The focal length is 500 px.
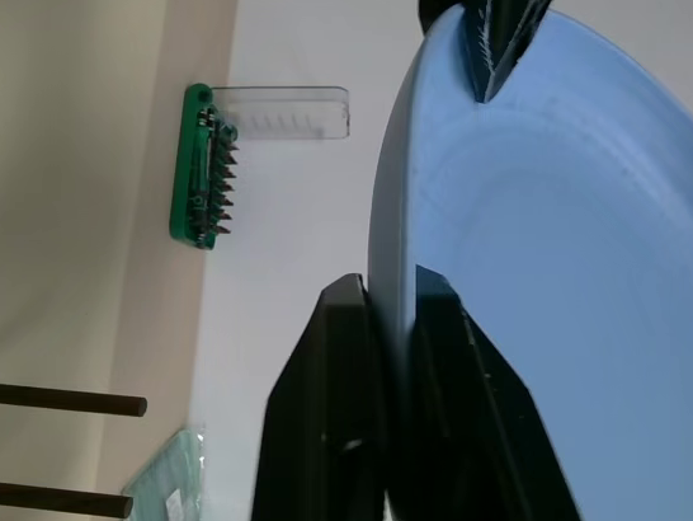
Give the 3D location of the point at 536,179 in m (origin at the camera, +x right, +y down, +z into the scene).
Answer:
(0.058, -0.025, 0.154)

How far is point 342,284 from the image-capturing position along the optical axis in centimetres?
8.6

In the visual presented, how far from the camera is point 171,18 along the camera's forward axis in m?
0.419

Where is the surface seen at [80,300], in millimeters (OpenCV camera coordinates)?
(-164, 25, 303)

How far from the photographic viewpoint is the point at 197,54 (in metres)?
0.494

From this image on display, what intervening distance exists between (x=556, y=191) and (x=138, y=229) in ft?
1.050

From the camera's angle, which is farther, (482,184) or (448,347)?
(482,184)

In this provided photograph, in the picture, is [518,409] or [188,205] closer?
[518,409]

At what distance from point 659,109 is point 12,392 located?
0.903 feet

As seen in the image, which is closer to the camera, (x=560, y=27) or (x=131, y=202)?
(x=560, y=27)

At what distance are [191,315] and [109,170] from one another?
244 millimetres

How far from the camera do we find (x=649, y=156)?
7.32 inches

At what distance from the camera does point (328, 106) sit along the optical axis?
1.771ft

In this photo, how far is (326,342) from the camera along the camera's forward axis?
70 mm

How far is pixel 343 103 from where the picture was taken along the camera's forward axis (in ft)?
1.753

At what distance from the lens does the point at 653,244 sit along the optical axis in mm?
181

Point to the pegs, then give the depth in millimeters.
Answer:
(46,397), 203 millimeters

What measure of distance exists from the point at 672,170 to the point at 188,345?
0.479 metres
